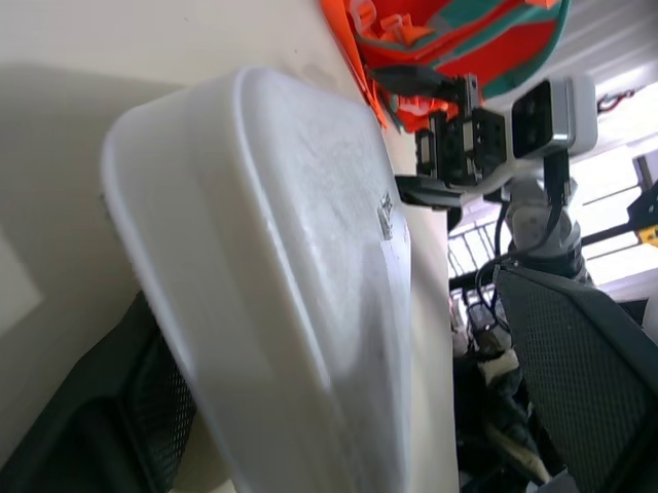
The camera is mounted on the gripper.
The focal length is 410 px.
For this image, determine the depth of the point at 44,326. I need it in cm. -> 6.9 cm.
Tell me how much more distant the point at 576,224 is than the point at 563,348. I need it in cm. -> 26.8 cm.
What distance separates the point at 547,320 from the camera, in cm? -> 7.8 cm.
